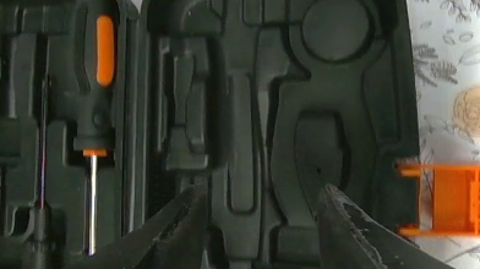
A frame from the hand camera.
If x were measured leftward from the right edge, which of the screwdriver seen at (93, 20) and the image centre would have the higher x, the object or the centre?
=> the object
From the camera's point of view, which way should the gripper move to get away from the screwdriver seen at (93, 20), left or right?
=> right
